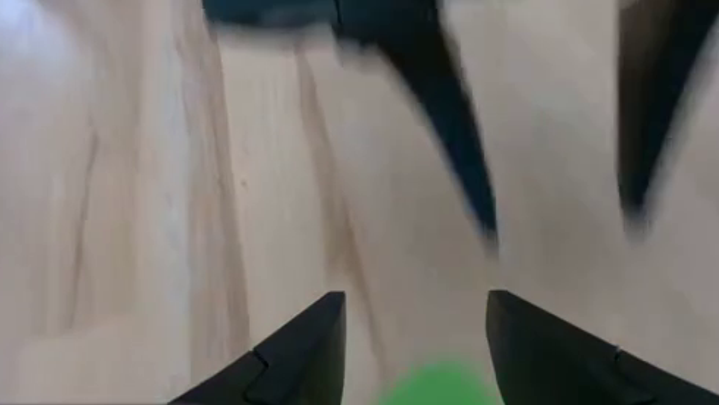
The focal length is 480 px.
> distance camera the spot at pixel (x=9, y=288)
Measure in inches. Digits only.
8.1
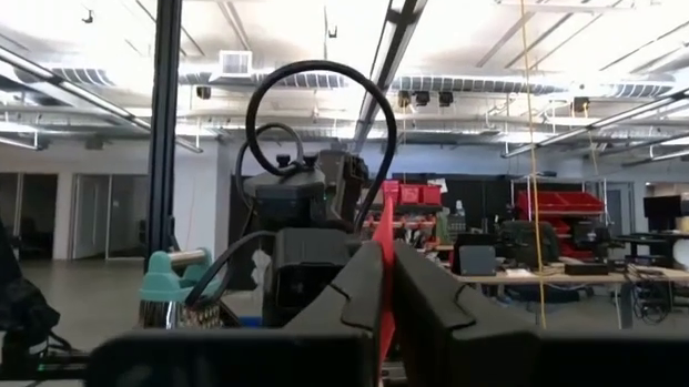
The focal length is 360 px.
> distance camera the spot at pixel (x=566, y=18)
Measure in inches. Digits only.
127.2
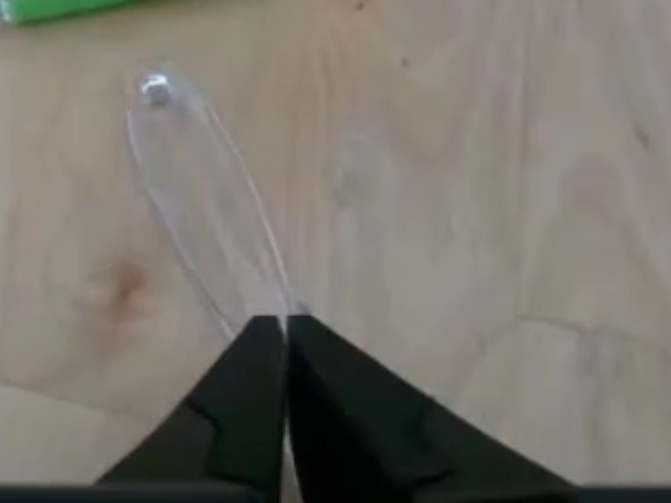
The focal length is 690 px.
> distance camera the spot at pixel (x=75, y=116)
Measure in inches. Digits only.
5.0
